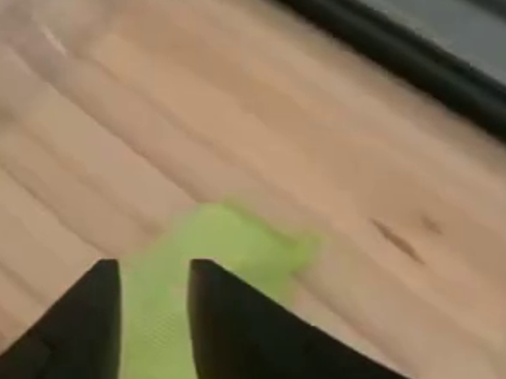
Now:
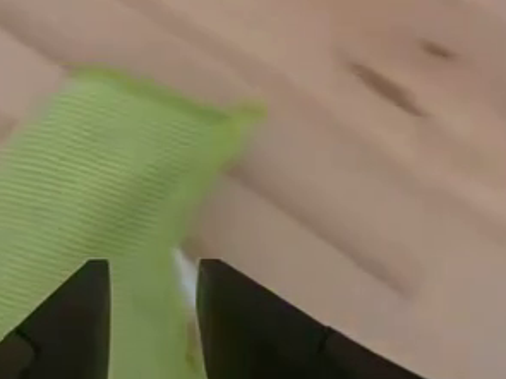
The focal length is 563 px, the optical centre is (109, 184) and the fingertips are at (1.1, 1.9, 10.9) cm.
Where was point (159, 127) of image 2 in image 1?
[253, 240]
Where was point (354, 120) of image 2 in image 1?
[379, 260]
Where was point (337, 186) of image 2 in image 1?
[368, 299]
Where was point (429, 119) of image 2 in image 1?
[427, 265]
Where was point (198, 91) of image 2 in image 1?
[280, 224]
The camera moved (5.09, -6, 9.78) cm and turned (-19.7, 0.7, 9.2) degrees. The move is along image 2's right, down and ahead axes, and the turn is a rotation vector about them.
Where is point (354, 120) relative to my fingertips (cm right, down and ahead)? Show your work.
Match in image 1: (379, 260)
Lens distortion: small
With the camera's turn undone = (379, 260) rotated by (19.7, -0.7, -9.2) degrees = (371, 20)
Shift in y = 20 − 120 = -100 px
Pixels from centre = 20 − 184 = -164 px
Depth = (focal length × move down − pixels from centre × move ahead) / shift = (563 × (-6) − (-164) × 9.78) / (-100) = (-3378 − (-1603.92)) / (-100) = -1774.08 / (-100) = 17.7 cm
Right of the camera = (x − centre x) × depth / focal length = (354 − 109) × 17.7 / 563 = 7.7 cm
Down from the camera = (y − centre y) × depth / focal length = (120 − 184) × 17.7 / 563 = -2.0 cm
From the fingertips = (right, down, depth) − fingertips = (7.7, -2.0, 17.7) − (1.1, 1.9, 10.9) = (6.6, -3.9, 6.8) cm
Between the fingers? no
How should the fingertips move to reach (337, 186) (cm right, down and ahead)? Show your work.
Match in image 1: (368, 299)
Lens distortion: small
With the camera's turn undone = (368, 299) rotated by (19.7, -0.7, -9.2) degrees = (360, 62)
Shift in y = 62 − 186 = -124 px
Pixels from centre = 62 − 184 = -122 px
Depth = (focal length × move down − pixels from centre × move ahead) / shift = (563 × (-6) − (-122) × 9.78) / (-124) = (-3378 − (-1193.16)) / (-124) = -2184.84 / (-124) = 17.6 cm
Right of the camera = (x − centre x) × depth / focal length = (337 − 109) × 17.6 / 563 = 7.1 cm
Down from the camera = (y − centre y) × depth / focal length = (186 − 184) × 17.6 / 563 = 0.1 cm
From the fingertips = (right, down, depth) − fingertips = (7.1, 0.1, 17.6) − (1.1, 1.9, 10.9) = (6.0, -1.8, 6.7) cm
Between the fingers? no
